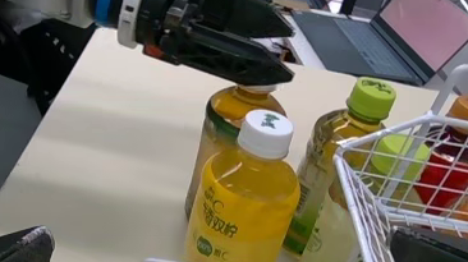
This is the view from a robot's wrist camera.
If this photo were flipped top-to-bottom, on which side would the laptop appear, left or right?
Right.
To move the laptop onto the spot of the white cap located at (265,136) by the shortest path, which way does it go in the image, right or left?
Left.
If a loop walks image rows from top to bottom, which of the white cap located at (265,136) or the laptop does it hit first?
The laptop.
